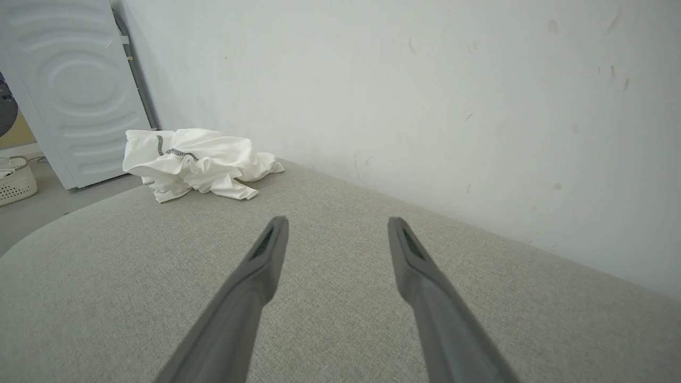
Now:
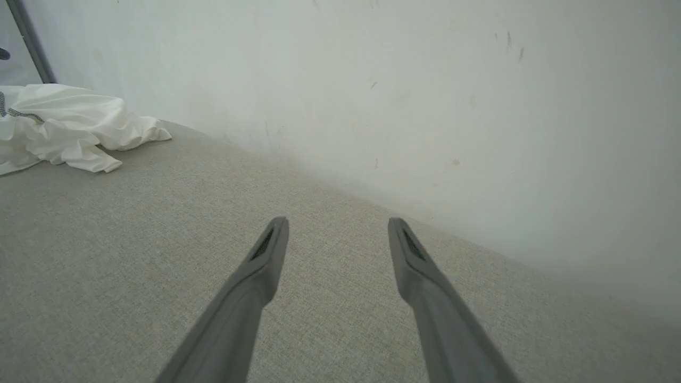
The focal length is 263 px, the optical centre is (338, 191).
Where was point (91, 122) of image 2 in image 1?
[232, 158]
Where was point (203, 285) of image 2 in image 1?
[362, 292]
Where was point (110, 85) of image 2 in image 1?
[209, 127]
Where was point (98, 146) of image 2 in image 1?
[236, 178]
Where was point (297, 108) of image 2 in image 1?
[388, 141]
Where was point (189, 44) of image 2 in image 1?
[287, 91]
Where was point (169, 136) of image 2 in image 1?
[282, 169]
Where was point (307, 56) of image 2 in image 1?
[401, 95]
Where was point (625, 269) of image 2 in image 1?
out of view
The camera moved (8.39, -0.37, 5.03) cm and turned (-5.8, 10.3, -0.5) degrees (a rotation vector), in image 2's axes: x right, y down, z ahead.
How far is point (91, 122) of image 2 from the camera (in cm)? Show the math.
Same point in image 1: (232, 158)
Lens distortion: too large to triangulate
Depth ~ 34.9 cm
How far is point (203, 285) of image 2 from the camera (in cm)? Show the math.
Same point in image 1: (362, 292)
Lens distortion: small
Without the rotation = (362, 292) rotated by (5.8, -10.3, 0.5) degrees = (314, 262)
Parallax in x = 314 - 203 = 111 px
Pixels from centre = 314 - 338 = -24 px
Depth = (focal length * move right - pixels from centre * move ahead) / parallax = (263 * 8.39 - (-24) * 5.03) / 111 = (2206.57 - (-120.72)) / 111 = 2327.29 / 111 = 21.0 cm
